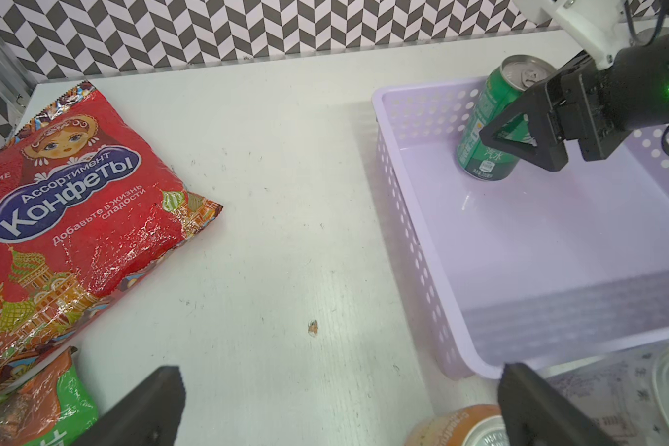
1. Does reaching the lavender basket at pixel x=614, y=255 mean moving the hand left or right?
right
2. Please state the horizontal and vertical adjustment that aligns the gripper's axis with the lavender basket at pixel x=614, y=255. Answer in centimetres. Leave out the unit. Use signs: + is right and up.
[28.6, -11.8]
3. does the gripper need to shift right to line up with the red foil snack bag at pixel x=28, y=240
no
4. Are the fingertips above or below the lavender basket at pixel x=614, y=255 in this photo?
below
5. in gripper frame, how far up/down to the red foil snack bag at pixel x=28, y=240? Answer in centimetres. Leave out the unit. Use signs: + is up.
-8.5
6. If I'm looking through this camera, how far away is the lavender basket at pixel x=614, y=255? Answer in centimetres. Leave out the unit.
33.1
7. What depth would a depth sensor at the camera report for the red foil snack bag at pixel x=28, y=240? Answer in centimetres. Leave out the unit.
29.2
